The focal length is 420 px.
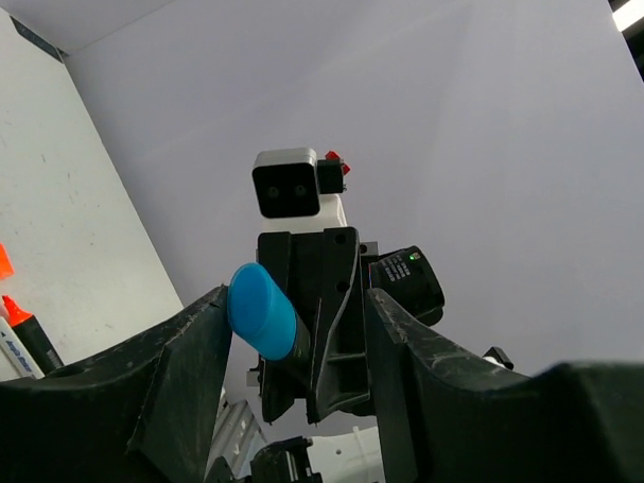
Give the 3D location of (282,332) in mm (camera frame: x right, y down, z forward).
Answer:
(-14, 32, 148)

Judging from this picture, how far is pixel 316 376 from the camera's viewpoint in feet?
0.587

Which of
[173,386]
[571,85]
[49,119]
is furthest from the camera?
[571,85]

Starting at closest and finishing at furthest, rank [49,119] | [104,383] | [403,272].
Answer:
[104,383]
[403,272]
[49,119]

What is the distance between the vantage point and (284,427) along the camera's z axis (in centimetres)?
80.7

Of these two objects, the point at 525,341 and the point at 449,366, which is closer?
the point at 449,366

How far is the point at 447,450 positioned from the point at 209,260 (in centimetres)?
76.3

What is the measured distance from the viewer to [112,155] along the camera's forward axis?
0.785m

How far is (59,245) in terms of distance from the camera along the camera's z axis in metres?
0.484

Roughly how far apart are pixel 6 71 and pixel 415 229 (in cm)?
67.6

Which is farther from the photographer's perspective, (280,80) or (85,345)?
(280,80)

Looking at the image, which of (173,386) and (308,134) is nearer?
(173,386)

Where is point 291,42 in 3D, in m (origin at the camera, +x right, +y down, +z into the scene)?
(-0.058, -0.371, 0.782)

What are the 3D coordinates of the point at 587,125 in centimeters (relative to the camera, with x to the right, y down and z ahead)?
(49.1, -21.4, 77.9)

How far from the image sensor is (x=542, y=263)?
783mm

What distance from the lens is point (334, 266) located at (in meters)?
0.241

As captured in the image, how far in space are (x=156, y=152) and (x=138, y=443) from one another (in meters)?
0.798

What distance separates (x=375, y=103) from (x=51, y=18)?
0.573 metres

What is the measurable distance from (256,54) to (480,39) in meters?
0.416

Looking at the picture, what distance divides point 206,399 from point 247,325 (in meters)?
0.027

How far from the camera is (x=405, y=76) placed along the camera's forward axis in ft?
2.558

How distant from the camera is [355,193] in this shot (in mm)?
784

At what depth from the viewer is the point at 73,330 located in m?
0.437
